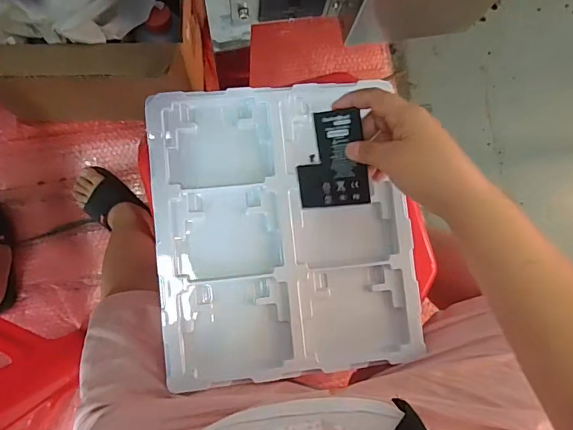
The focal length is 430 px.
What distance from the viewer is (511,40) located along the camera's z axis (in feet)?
3.542

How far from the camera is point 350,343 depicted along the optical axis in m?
0.482

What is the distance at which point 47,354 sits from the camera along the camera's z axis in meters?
0.817

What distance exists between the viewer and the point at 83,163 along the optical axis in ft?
3.066

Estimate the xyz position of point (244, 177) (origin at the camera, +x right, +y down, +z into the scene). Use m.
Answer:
(-0.048, -0.042, 0.489)

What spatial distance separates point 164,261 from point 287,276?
13.2 cm

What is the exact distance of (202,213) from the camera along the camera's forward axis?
1.562 ft

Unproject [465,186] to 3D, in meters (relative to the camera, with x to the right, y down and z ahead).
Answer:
(0.129, -0.021, 0.313)

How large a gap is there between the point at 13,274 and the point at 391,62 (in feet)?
3.178

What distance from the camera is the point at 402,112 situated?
34.0 centimetres

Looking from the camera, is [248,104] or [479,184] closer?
[479,184]

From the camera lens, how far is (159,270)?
0.458m

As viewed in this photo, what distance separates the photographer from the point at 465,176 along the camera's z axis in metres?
0.313

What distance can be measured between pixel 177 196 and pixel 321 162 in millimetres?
166

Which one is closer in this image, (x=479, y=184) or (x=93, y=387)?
(x=479, y=184)

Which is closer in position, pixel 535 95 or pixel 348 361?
pixel 348 361

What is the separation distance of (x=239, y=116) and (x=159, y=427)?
335 millimetres

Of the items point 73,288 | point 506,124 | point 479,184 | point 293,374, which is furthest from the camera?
point 506,124

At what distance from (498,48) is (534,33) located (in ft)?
0.354

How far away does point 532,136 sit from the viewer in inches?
41.45

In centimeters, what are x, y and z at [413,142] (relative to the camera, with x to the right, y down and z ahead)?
(9.8, -5.6, 33.5)

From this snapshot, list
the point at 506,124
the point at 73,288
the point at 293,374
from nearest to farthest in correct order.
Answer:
the point at 293,374 < the point at 73,288 < the point at 506,124

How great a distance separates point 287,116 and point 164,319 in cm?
25.9
